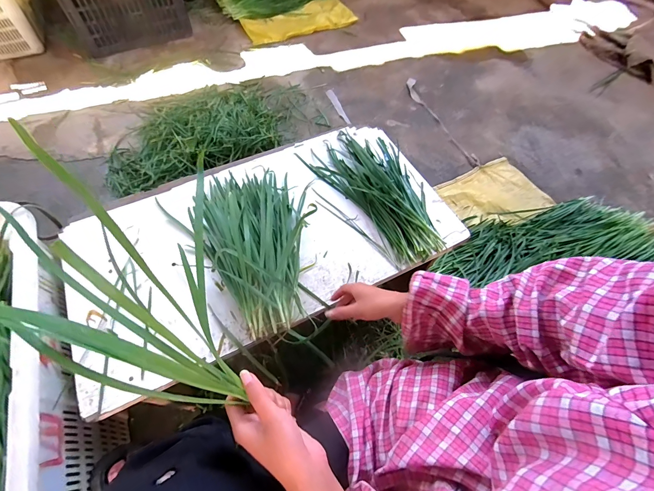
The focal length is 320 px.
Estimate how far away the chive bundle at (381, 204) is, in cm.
67.4
